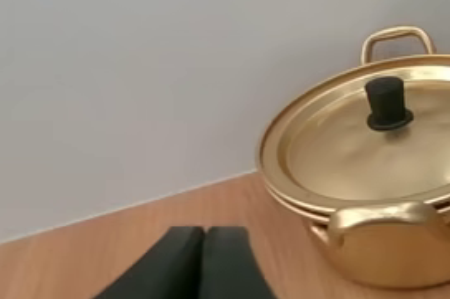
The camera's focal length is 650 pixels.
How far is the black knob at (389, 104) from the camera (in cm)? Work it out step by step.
Actual span ≈ 3.1 cm
Edges: (388, 76), (390, 129)
Apparent span = √((390 - 388)² + (129 - 76)²) = 53 px
Depth = focal length · actual span / apparent span = 650 · 3.1 / 53 = 38.0 cm
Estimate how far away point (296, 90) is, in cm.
49.9
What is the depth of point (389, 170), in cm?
34.7
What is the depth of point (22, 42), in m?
0.459
